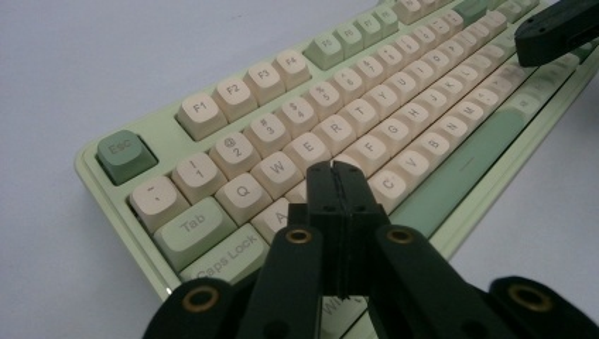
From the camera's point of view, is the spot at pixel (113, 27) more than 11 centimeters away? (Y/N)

Y

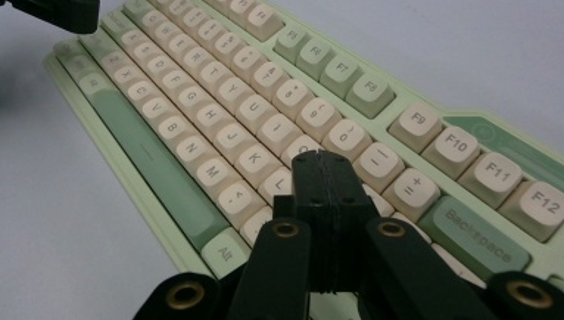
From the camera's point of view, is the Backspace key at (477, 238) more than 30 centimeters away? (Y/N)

N

